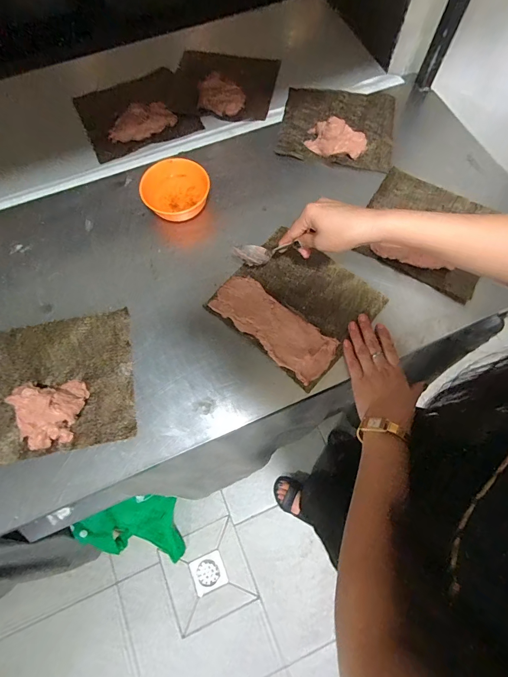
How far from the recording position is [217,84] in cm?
66.4

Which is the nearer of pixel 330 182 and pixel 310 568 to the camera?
pixel 330 182

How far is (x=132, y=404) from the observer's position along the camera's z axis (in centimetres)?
46.2

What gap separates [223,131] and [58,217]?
329 millimetres

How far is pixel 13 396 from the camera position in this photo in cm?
43.8

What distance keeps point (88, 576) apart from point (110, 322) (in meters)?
0.957

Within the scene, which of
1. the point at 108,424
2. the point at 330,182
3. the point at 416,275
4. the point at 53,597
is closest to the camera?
the point at 108,424

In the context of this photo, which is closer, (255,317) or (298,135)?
(255,317)

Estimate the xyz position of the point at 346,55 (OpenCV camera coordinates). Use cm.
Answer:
(21.5, -65.8, 81.0)

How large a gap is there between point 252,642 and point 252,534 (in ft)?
0.934

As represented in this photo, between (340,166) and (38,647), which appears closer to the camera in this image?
(340,166)

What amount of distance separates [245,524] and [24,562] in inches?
24.61

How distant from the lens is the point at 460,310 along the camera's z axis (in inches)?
20.23

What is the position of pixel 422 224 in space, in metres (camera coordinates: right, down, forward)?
(0.173, -0.117, 0.357)

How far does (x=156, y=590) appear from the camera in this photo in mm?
1077

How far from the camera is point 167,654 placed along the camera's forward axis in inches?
40.27

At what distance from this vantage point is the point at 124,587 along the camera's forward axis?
3.503ft

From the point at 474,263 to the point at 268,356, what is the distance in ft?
0.866

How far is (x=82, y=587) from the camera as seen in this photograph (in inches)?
41.04

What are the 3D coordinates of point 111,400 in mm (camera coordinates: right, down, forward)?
(-190, 83, 463)

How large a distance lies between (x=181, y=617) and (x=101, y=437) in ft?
3.108

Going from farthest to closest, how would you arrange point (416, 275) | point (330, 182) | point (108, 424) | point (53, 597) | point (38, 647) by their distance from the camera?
point (38, 647) > point (53, 597) > point (330, 182) > point (416, 275) > point (108, 424)

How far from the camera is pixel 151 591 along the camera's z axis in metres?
1.076
